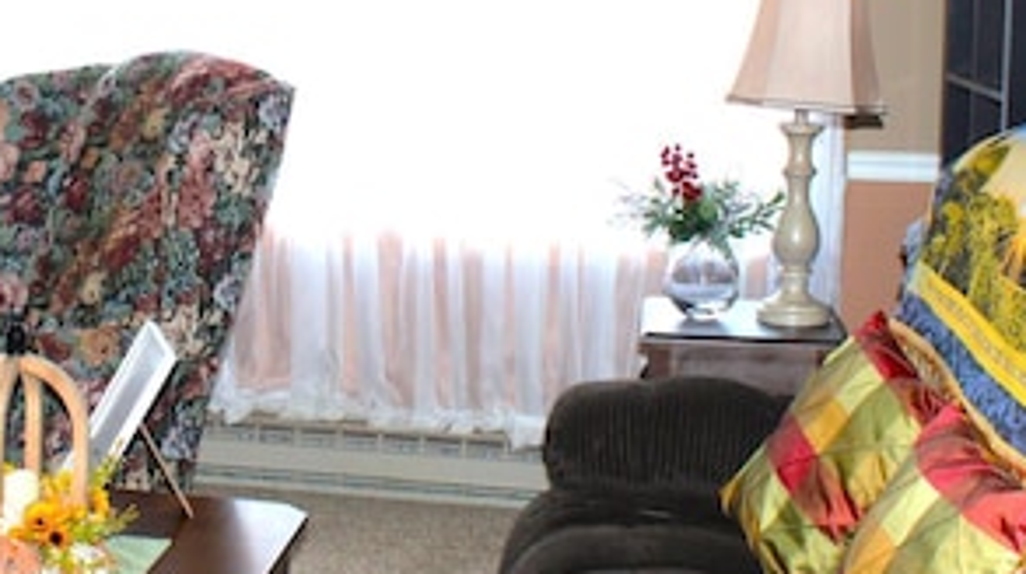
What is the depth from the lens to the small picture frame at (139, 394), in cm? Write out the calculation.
Edge pixels: (165, 332), (92, 464)
Real size across the view ≈ 21.7 cm
Size in pixels = √((165 − 92)² + (464 − 332)²) = 151 px
Focal length ≈ 1750 px
Depth = focal length × real size ÷ size in pixels = 1750 × 21.7 ÷ 151 = 251.5 cm
